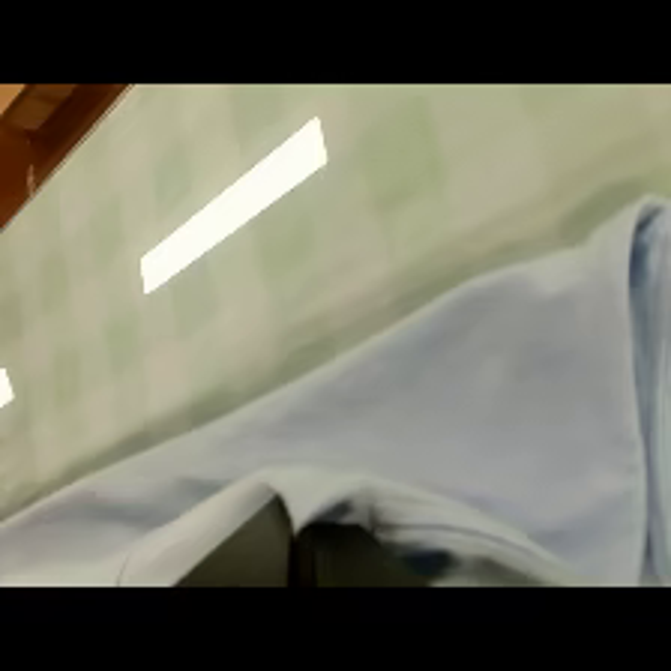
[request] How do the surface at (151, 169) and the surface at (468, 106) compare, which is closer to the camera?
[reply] The surface at (468, 106)
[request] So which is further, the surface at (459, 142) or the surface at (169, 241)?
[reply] The surface at (169, 241)
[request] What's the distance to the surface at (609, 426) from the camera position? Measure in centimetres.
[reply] 24.4 centimeters
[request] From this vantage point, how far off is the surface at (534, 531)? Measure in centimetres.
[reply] 25.7 centimeters
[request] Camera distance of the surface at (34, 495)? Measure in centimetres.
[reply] 54.5 centimeters
